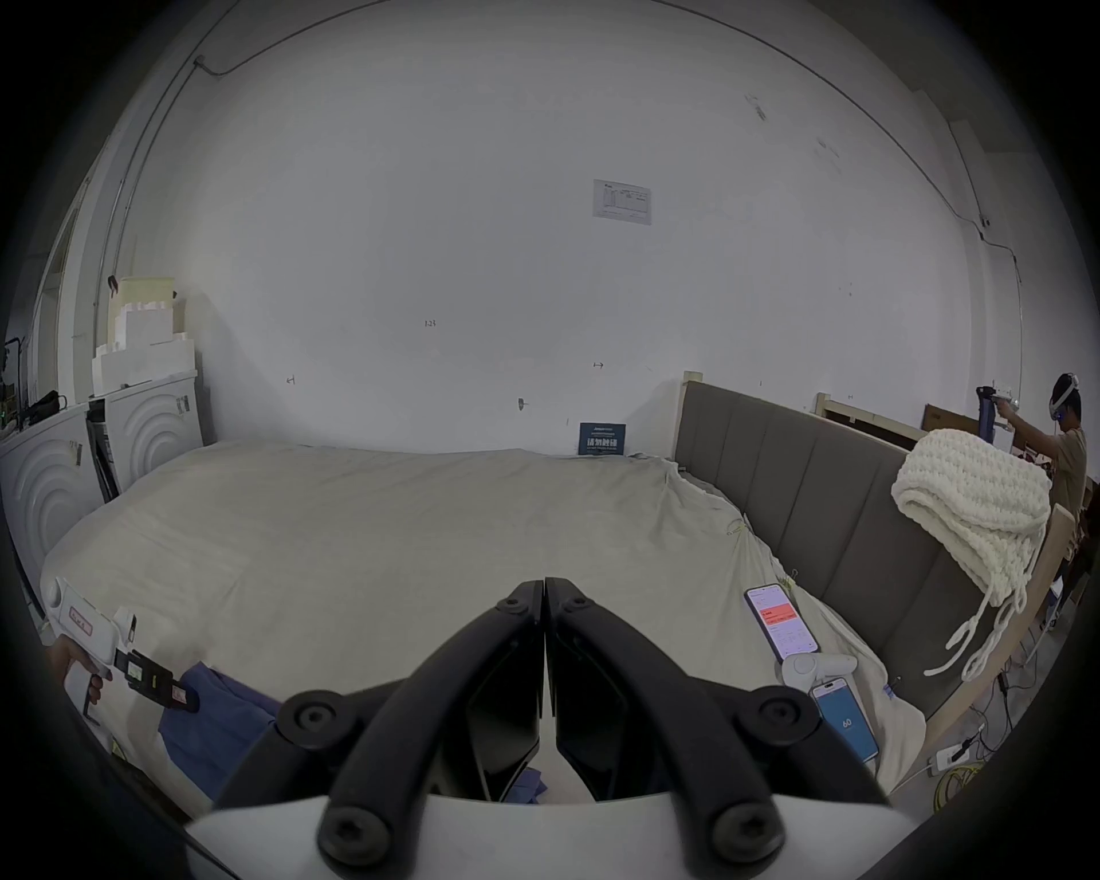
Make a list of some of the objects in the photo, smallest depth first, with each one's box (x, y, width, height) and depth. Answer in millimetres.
1. smartphone: [745, 584, 74, 79]; 364 mm
2. white paper notice: [594, 180, 57, 45]; 988 mm
3. dark blue sign: [578, 423, 48, 32]; 1236 mm

